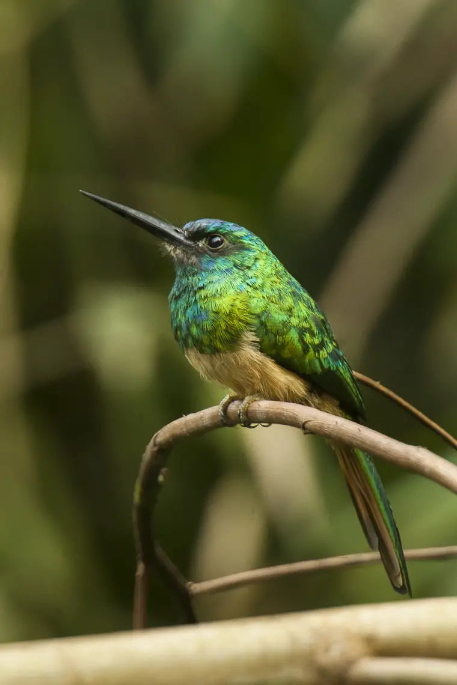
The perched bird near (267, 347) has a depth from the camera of 44.3 centimetres.
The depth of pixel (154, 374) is 56.6 centimetres.
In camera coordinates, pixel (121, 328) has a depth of 54.2 centimetres.
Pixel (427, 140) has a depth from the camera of 54.9 centimetres.
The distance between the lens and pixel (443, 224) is 58.4 centimetres.
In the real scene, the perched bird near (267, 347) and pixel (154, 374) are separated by 13.4 centimetres, point to point.
